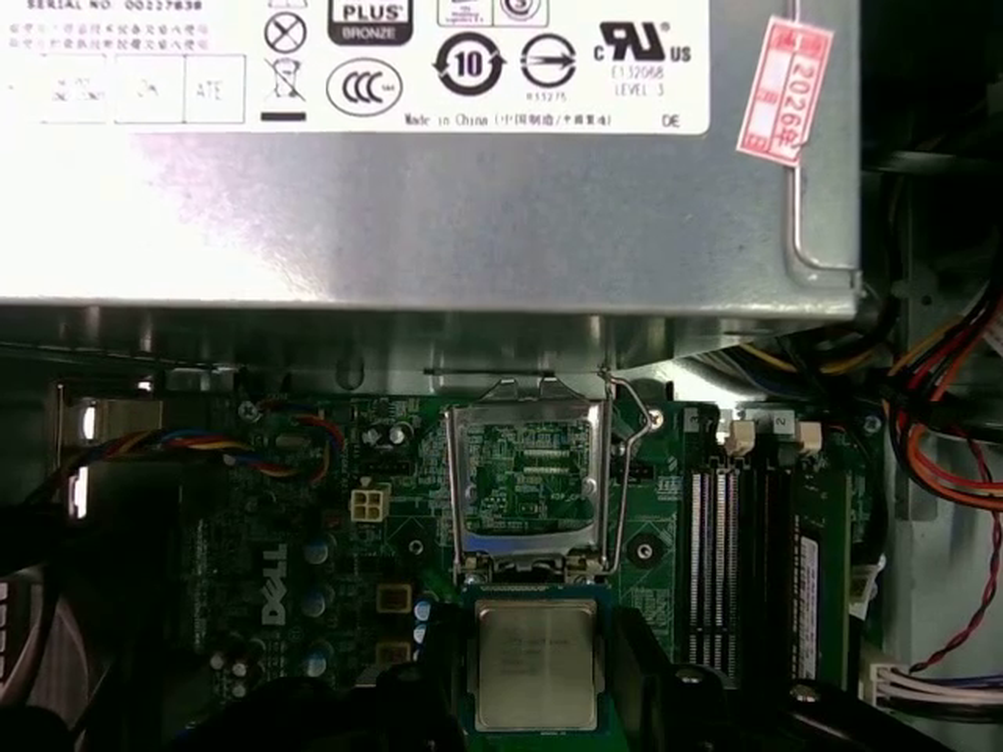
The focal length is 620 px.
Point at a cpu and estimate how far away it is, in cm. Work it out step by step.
Pixel: (536, 663)
Edges: (478, 665), (599, 665)
Apparent span = 599 - 478 = 121 px
Real span ≈ 3.0 cm
Depth = focal length * real span / apparent span = 620 * 3.0 / 121 = 15.4 cm
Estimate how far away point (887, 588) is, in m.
0.211
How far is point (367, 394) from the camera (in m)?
0.208
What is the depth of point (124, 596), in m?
0.143
